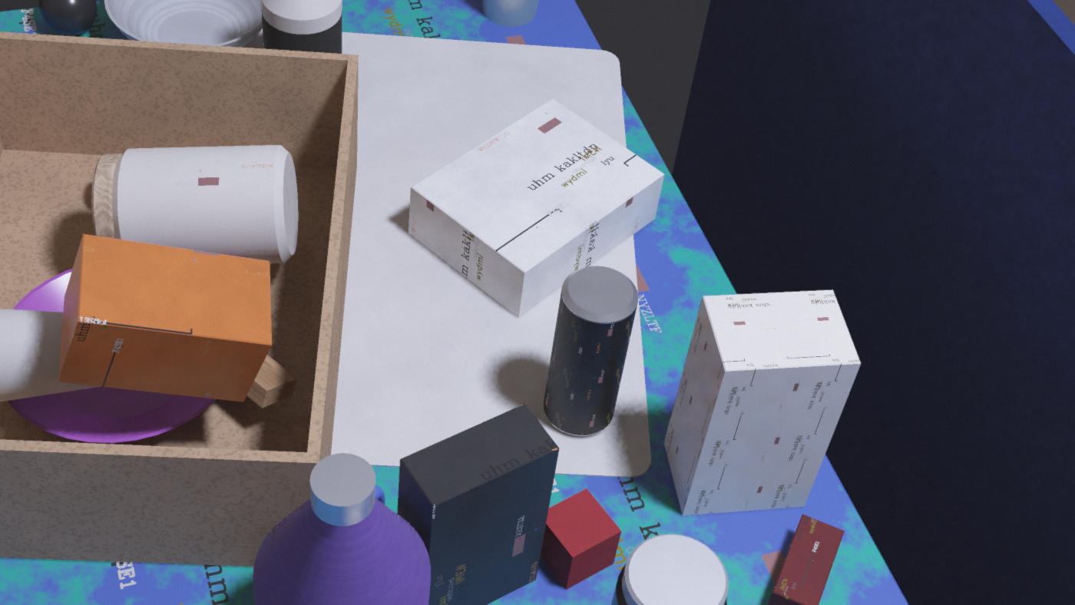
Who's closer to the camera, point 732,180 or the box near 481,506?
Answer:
the box near 481,506
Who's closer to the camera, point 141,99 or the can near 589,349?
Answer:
the can near 589,349
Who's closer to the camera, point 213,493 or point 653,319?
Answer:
point 213,493
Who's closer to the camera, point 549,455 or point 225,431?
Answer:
point 549,455
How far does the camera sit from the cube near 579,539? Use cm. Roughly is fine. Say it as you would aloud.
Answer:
one hundred one centimetres
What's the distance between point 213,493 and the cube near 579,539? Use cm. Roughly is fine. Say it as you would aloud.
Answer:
twenty-four centimetres
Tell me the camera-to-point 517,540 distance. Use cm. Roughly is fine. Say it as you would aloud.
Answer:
ninety-seven centimetres
